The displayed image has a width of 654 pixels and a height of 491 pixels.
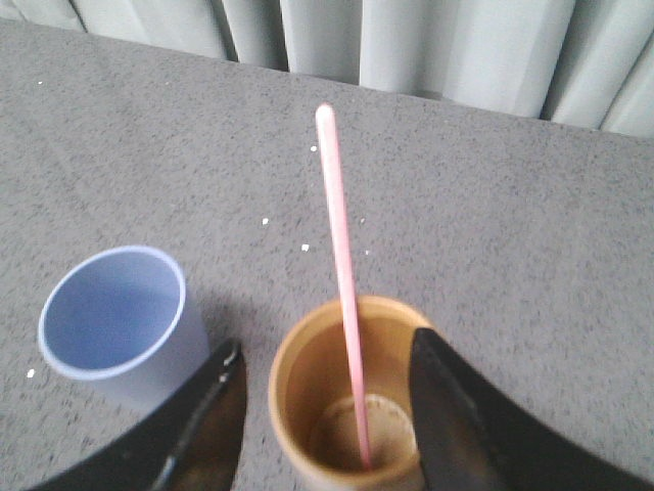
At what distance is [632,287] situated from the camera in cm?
37.8

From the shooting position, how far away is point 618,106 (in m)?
0.457

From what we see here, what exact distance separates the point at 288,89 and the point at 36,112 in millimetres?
276

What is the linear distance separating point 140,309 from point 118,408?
74mm

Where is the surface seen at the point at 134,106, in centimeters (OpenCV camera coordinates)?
(-20.4, -13.6, 54.5)

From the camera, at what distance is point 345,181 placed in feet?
1.510

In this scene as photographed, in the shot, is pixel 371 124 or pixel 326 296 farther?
pixel 371 124

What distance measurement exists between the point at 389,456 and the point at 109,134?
16.27 inches

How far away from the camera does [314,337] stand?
0.243 meters

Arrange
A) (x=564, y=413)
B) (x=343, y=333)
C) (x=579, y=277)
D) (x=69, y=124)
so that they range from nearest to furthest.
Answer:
(x=343, y=333)
(x=564, y=413)
(x=579, y=277)
(x=69, y=124)

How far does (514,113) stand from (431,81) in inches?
3.75

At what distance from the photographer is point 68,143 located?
51.8 centimetres

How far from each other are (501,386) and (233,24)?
44.6 centimetres

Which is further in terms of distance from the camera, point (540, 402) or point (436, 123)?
point (436, 123)

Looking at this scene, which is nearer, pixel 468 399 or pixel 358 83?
pixel 468 399

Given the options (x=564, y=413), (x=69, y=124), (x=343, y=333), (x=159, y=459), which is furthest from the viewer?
(x=69, y=124)

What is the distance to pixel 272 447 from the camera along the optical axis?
326mm

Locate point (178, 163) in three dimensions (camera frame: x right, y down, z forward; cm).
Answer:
(-14.1, -6.9, 49.0)

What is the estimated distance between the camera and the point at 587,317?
36.6 centimetres

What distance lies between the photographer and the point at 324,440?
1.010 ft

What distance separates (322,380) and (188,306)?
0.085 metres

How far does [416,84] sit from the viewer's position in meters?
0.538

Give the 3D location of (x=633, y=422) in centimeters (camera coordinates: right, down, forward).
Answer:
(19.6, 12.0, 32.1)
